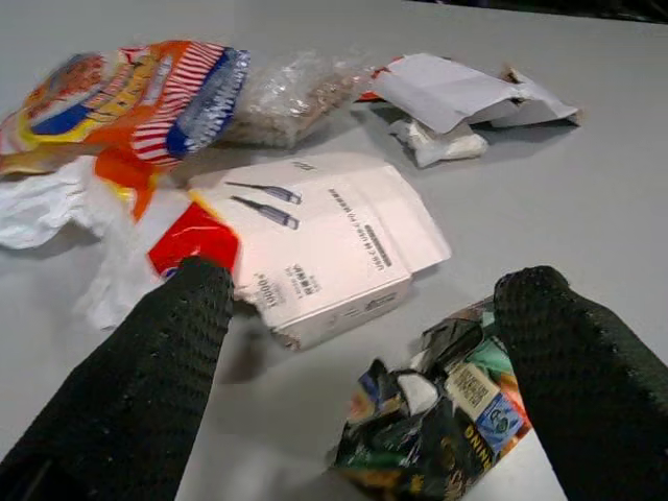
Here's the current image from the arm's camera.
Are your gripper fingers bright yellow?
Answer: No, they are black.
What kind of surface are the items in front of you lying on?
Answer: A plain, smooth grey surface.
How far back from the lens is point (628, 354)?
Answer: ~6.5 centimeters
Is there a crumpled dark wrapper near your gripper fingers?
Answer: Yes, there is.
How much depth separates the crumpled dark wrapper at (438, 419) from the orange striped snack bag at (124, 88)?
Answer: ~7.2 centimeters
